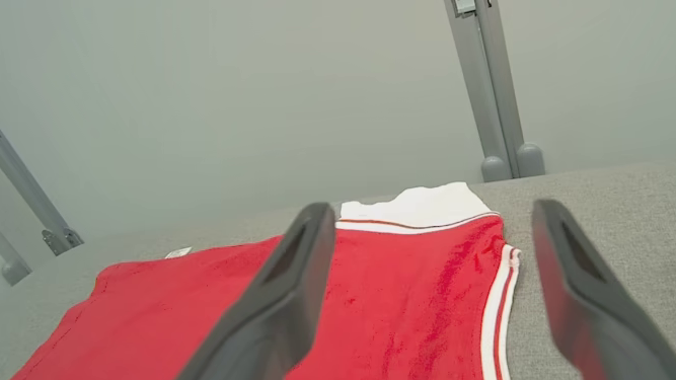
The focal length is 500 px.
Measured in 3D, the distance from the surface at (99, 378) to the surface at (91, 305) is 12 cm.
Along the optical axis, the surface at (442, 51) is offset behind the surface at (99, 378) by 29 cm.
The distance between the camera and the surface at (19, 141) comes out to 108 cm.
